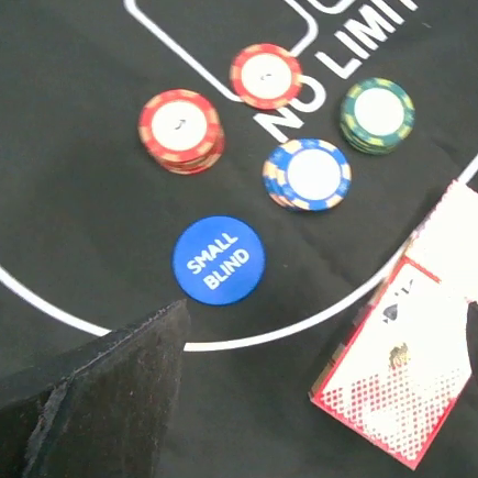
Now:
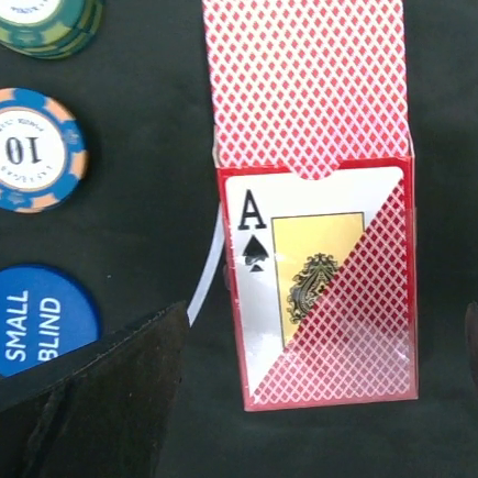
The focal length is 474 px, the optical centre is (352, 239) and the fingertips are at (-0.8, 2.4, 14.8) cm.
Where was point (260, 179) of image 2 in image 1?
[421, 276]
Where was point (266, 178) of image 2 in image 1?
[424, 278]
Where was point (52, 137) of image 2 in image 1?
[333, 180]
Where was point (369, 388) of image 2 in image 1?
[392, 441]
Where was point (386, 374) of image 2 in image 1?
[407, 439]
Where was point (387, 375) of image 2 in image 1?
[408, 440]
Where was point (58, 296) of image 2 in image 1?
[251, 253]
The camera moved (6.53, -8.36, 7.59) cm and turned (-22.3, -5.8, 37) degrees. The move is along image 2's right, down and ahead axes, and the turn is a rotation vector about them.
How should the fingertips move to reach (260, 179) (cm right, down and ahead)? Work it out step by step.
Same point in image 1: (421, 276)
Lens distortion: small
Corrected for the turn = (421, 276) rotated by (22.3, 5.8, -37) degrees = (422, 27)
Parallax in x = 422 - 260 = 162 px
Pixels from centre = 422 - 352 = 70 px
Depth = (focal length * move right - pixels from centre * move ahead) / parallax = (474 * 6.53 - 70 * 7.59) / 162 = (3095.22 - 531.3) / 162 = 2563.92 / 162 = 15.8 cm
Right of the camera = (x - centre x) * depth / focal length = (260 - 352) * 15.8 / 474 = -3.1 cm
Down from the camera = (y - centre y) * depth / focal length = (179 - 239) * 15.8 / 474 = -2.0 cm
From the fingertips = (right, down, depth) - fingertips = (-3.1, -2.0, 15.8) - (-0.8, 2.4, 14.8) = (-2.3, -4.4, 1.0) cm
Is that point where the fingertips would close? no
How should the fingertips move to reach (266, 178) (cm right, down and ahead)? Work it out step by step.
Same point in image 1: (424, 278)
Lens distortion: small
Corrected for the turn = (424, 278) rotated by (22.3, 5.8, -37) degrees = (426, 27)
Parallax in x = 426 - 266 = 160 px
Pixels from centre = 426 - 352 = 74 px
Depth = (focal length * move right - pixels from centre * move ahead) / parallax = (474 * 6.53 - 74 * 7.59) / 160 = (3095.22 - 561.66) / 160 = 2533.56 / 160 = 15.8 cm
Right of the camera = (x - centre x) * depth / focal length = (266 - 352) * 15.8 / 474 = -2.9 cm
Down from the camera = (y - centre y) * depth / focal length = (178 - 239) * 15.8 / 474 = -2.0 cm
From the fingertips = (right, down, depth) - fingertips = (-2.9, -2.0, 15.8) - (-0.8, 2.4, 14.8) = (-2.1, -4.4, 1.0) cm
Is that point where the fingertips would close? no
